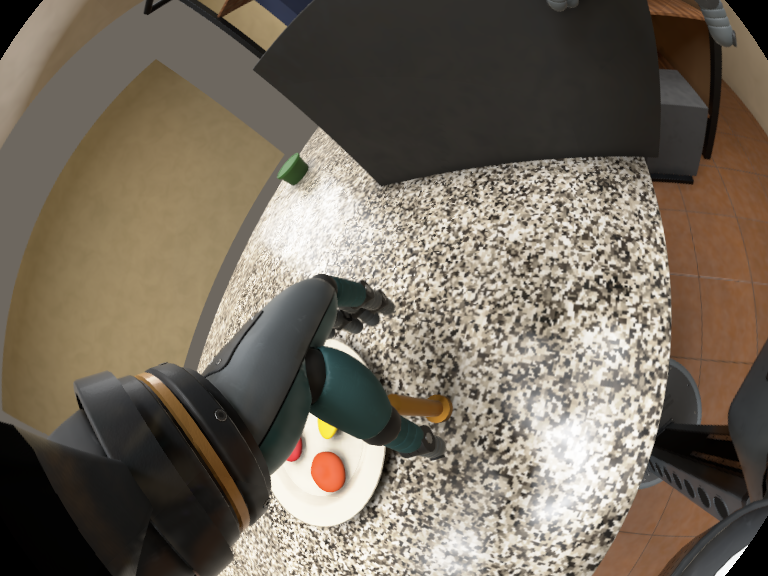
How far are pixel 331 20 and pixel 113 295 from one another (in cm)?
587.3

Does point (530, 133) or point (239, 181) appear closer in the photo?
point (530, 133)

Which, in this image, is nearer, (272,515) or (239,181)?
(272,515)

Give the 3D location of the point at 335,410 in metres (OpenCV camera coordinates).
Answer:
(-0.018, 0.046, 0.093)

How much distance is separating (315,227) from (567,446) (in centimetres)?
55.8

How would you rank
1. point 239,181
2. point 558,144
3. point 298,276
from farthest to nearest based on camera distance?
point 239,181
point 298,276
point 558,144

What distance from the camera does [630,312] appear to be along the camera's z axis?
16.0 centimetres

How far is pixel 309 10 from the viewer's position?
166mm

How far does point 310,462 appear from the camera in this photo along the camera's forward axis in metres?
0.293

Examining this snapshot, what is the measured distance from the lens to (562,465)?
14.7 cm

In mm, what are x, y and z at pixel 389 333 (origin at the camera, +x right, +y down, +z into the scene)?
(7, 54, 315)

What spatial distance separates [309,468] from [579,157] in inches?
20.54

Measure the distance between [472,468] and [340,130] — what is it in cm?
44.8

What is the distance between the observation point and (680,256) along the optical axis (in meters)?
0.665

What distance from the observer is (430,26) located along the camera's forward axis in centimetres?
16.6

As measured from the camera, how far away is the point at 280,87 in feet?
0.934

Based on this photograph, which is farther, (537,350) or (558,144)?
(558,144)

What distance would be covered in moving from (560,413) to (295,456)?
0.318 m

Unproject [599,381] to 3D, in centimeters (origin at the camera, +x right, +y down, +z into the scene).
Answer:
(17.4, 7.5, 15.9)

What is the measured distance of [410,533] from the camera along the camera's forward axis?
0.187 m

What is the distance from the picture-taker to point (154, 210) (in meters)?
3.718

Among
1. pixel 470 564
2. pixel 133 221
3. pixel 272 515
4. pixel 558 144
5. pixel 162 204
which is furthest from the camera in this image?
pixel 162 204

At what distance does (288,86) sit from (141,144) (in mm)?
6055
